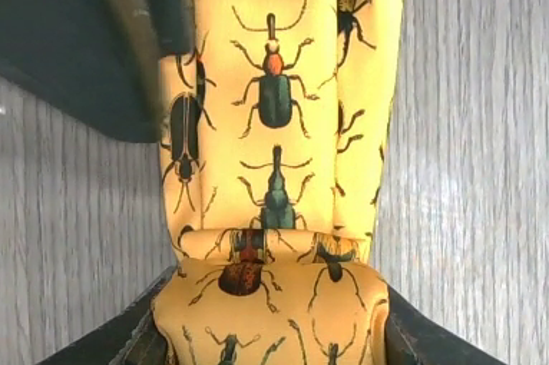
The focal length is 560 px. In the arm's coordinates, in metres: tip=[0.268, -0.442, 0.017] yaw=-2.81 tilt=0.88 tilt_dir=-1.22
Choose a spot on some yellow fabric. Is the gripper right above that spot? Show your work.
Yellow fabric: at (273, 311)
Spot straight below the gripper: (275, 283)
Offset right in the image ≈ 0.001 m
Offset up in the image ≈ 0.000 m
Image right, in the arm's axes = (cos(yaw), sin(yaw)) = (cos(-2.81), sin(-2.81)) = (-0.946, -0.326)
Image up, in the arm's axes = (-sin(yaw), cos(yaw)) = (0.326, -0.946)
Move = offset right × image right + offset up × image up = 0.001 × (-0.946, -0.326) + 0.000 × (0.326, -0.946) = (-0.001, 0.000) m
Goal = tip + move = (0.268, -0.442) + (-0.001, 0.000) = (0.267, -0.442) m
Length of the move = √((-0.001)² + 0.000²) = 0.001 m
Lined up (within 0.02 m)? 0.001 < 0.02, so yes
